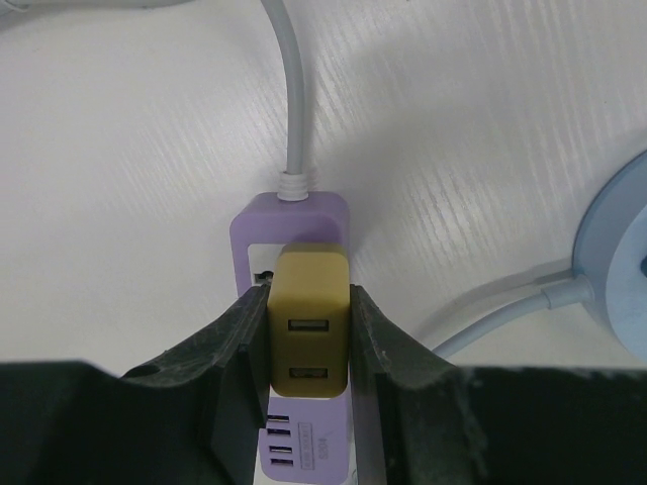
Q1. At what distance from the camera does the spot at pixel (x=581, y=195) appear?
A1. 17.3 cm.

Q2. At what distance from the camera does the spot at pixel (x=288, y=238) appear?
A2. 16.4 cm.

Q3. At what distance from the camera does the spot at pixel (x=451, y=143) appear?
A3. 17.3 cm.

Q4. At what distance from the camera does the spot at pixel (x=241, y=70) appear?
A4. 17.2 cm.

